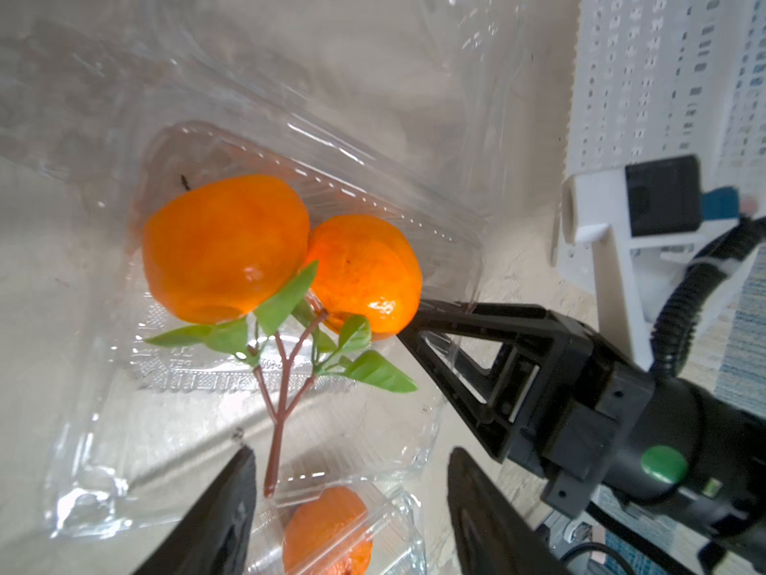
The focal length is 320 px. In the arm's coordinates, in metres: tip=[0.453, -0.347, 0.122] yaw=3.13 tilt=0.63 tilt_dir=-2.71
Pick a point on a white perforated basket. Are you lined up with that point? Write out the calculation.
White perforated basket: pixel (692, 78)
Spot straight below the gripper: (256, 345)
Offset right in the picture: about 0.256 m
Offset up in the picture: about 0.141 m
Picture right, in the arm's axes = (cos(yaw), sin(yaw)) = (cos(3.13), sin(3.13)) = (-1.000, 0.012)
Picture up, in the arm's axes = (-sin(yaw), cos(yaw)) = (-0.012, -1.000)
Move = offset right * picture right + offset up * picture up = 0.256 * (-1.000, 0.012) + 0.141 * (-0.012, -1.000) = (-0.258, -0.138) m
Target = tip + move = (0.453, -0.347) + (-0.258, -0.138) = (0.195, -0.485) m
Length of the move = sqrt((-0.258)^2 + (-0.138)^2) = 0.293 m
Lined up (within 0.02 m)? 0.293 >= 0.02, so no
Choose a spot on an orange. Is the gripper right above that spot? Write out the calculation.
Orange: pixel (226, 240)
Spot straight below the gripper: (256, 345)
Offset right in the picture: about -0.023 m
Offset up in the picture: about 0.059 m
Picture right, in the arm's axes = (cos(yaw), sin(yaw)) = (cos(3.13), sin(3.13)) = (-1.000, 0.012)
Picture up, in the arm's axes = (-sin(yaw), cos(yaw)) = (-0.012, -1.000)
Move = offset right * picture right + offset up * picture up = -0.023 * (-1.000, 0.012) + 0.059 * (-0.012, -1.000) = (0.022, -0.059) m
Target = tip + move = (0.453, -0.347) + (0.022, -0.059) = (0.475, -0.406) m
Length of the move = sqrt(0.022^2 + (-0.059)^2) = 0.063 m
Lined up (within 0.02 m)? 0.063 >= 0.02, so no
